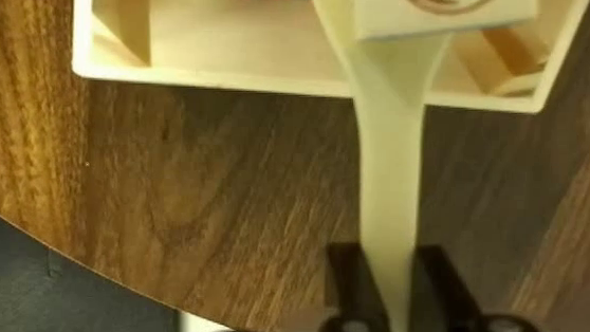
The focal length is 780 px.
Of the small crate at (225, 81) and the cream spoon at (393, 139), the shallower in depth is the cream spoon.
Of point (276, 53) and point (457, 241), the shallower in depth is point (276, 53).
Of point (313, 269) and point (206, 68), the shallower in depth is point (206, 68).
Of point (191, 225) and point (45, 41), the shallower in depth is point (45, 41).
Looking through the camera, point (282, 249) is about 13.2 inches away.
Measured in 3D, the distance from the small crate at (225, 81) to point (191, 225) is 4.8 inches.
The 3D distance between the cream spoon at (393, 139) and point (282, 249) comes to 7.4 inches.
